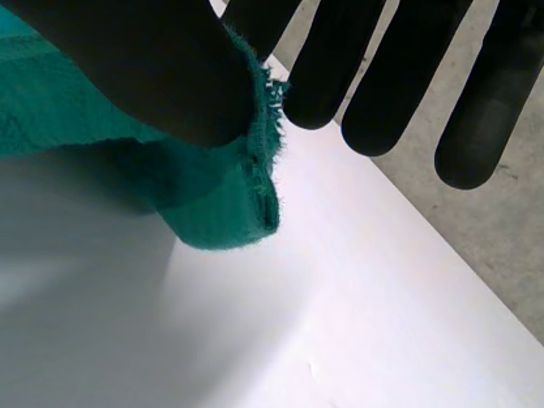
depth of the spot at 496,316
A: 27 centimeters
B: 56 centimeters
C: 13 centimeters
B
I'd like the distance from the camera to the spot at 500,351.
A: 50 centimeters
B: 13 centimeters
C: 97 centimeters
D: 26 centimeters
A
What's the depth to the spot at 402,339?
A: 27 centimeters
B: 38 centimeters
C: 19 centimeters
B
Based on this photo, what's the distance between the spot at 395,61 and the spot at 103,166?
A: 30 centimeters
B: 20 centimeters
B
depth check: the spot at 395,61 vs the spot at 412,151, which is farther
A: the spot at 412,151
B: the spot at 395,61
A
Please report the distance between the lens and the spot at 103,166.
A: 13 centimeters
B: 28 centimeters
C: 6 centimeters
B
Quick one: depth of the spot at 493,275?
A: 60 centimeters
B: 105 centimeters
C: 184 centimeters
D: 323 centimeters
A
